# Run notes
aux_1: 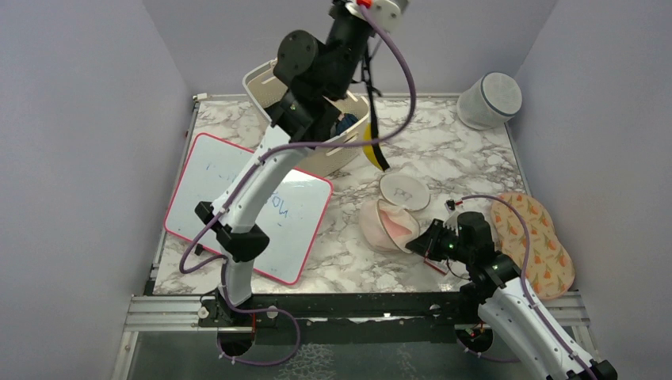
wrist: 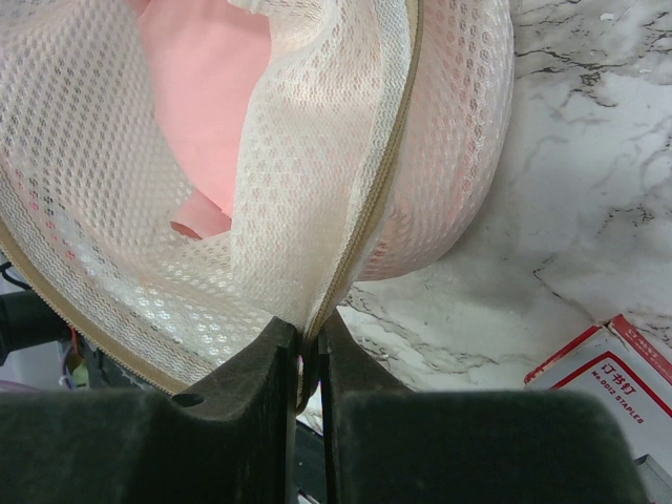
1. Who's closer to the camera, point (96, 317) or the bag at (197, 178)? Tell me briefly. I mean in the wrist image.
That would be point (96, 317).
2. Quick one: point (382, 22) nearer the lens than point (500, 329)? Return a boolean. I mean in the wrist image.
true
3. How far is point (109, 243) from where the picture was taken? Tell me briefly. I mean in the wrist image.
Somewhere near 166 millimetres.
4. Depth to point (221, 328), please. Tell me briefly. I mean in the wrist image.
Roughly 154 millimetres.
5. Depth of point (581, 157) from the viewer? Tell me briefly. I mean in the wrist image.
Close to 150 millimetres.
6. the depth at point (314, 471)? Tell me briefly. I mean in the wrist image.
It's roughly 267 millimetres from the lens.
